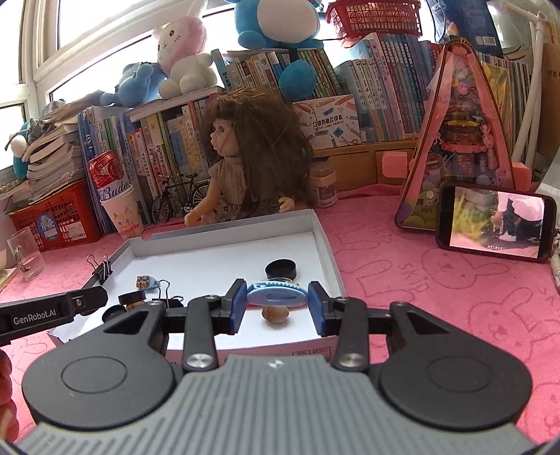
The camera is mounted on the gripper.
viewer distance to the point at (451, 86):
21.9 cm.
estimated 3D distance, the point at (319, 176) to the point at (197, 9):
53.8 cm.
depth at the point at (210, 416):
3.8 cm.
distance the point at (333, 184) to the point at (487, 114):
28.3 cm.
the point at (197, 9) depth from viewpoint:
47.6 cm.
